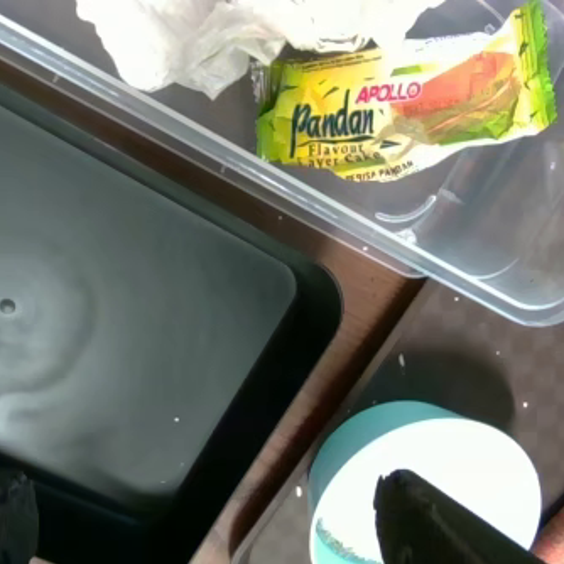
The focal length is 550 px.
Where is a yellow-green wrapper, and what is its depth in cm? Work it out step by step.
Location: (355, 120)
Edge pixels: (257, 139), (548, 69)
Span in pixels = √((548 − 257)² + (139 − 69)²) = 299 px
Physical span ≈ 12.2 cm
Distance = focal length × physical span / span in pixels = 550 × 12.2 / 299 = 22.4 cm
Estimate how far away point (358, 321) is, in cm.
29.1
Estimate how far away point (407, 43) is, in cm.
23.9
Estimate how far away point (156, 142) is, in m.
0.252
